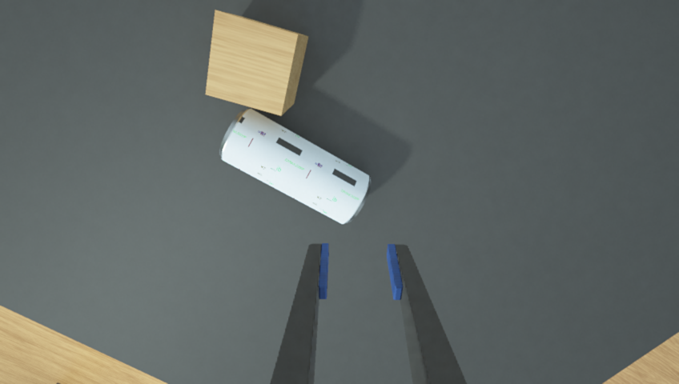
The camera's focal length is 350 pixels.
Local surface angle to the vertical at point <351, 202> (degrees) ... 78 deg
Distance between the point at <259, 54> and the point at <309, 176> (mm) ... 104 mm
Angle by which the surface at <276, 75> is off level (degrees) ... 0 deg
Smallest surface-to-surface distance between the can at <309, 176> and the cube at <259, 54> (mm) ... 10 mm
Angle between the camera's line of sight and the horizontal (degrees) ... 67 deg
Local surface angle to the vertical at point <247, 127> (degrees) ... 47 deg
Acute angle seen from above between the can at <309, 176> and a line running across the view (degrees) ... 30 deg
